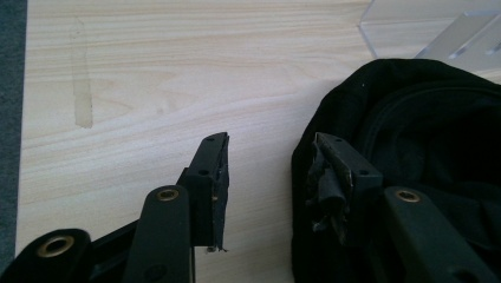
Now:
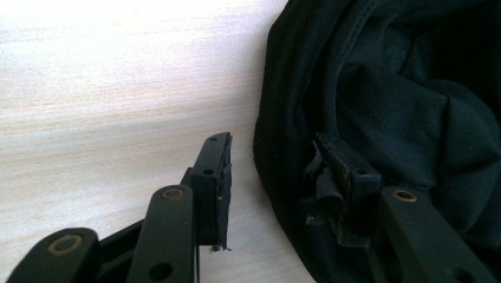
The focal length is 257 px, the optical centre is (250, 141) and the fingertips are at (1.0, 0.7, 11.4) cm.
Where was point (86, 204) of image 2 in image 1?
out of view
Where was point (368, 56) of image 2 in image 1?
[386, 166]
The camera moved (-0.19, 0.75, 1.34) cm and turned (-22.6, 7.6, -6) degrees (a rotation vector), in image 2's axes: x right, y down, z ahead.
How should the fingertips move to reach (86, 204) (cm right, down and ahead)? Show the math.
In image 1: out of view, so can't triangulate
Depth by eye: about 12.0 cm
Right of the camera = (x - centre x) * depth / focal length = (86 - 250) * 12.0 / 257 = -7.7 cm
Down from the camera = (y - centre y) * depth / focal length = (204 - 141) * 12.0 / 257 = 2.9 cm
From the fingertips = (right, down, depth) - fingertips = (-7.7, 2.9, 12.0) - (1.0, 0.7, 11.4) = (-8.7, 2.2, 0.6) cm
Between the fingers? no
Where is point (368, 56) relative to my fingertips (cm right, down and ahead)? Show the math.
In image 1: (386, 166)
Lens distortion: small, but the point shifts too little to triangulate reliably
Depth by eye: about 13.6 cm
Right of the camera = (x - centre x) * depth / focal length = (368 - 250) * 13.6 / 257 = 6.2 cm
Down from the camera = (y - centre y) * depth / focal length = (56 - 141) * 13.6 / 257 = -4.5 cm
From the fingertips = (right, down, depth) - fingertips = (6.2, -4.5, 13.6) - (1.0, 0.7, 11.4) = (5.2, -5.2, 2.2) cm
Between the fingers? no
